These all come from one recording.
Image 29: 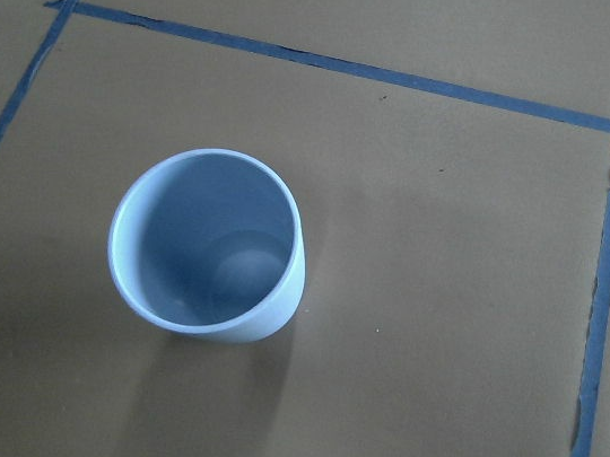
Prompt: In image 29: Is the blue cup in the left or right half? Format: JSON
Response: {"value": "left"}

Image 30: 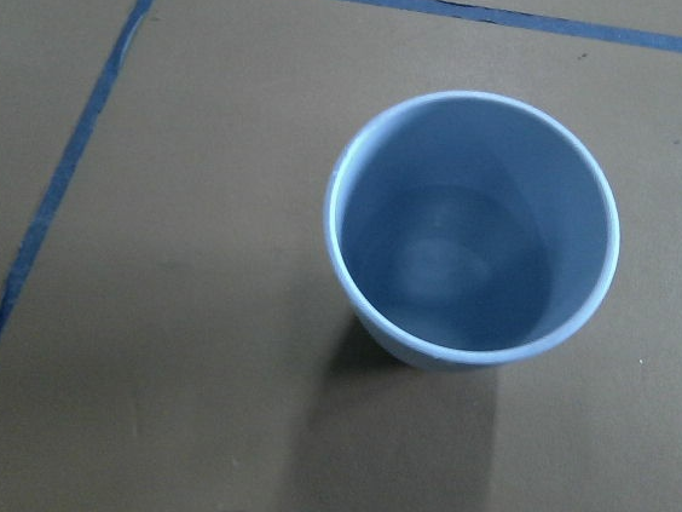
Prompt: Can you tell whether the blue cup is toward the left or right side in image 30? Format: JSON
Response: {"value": "right"}

